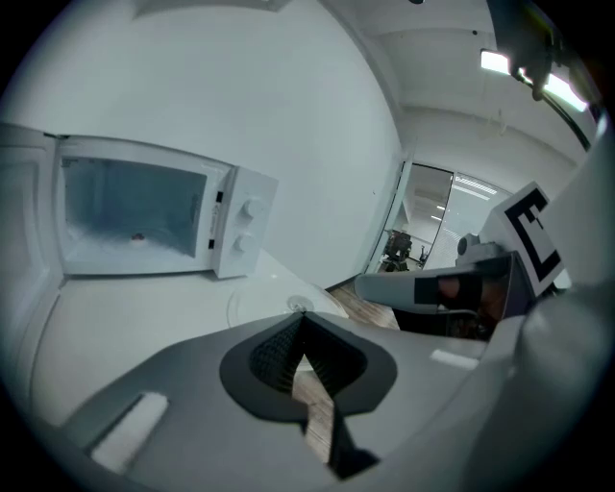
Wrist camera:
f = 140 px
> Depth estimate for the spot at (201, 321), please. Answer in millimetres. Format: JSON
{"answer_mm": 191}
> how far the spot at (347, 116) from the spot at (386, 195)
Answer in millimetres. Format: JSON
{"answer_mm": 1617}
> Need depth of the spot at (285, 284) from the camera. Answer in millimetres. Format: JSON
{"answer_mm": 386}
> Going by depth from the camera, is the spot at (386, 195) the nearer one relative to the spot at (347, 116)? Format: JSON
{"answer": false}
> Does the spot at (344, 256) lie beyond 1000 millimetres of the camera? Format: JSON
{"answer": true}
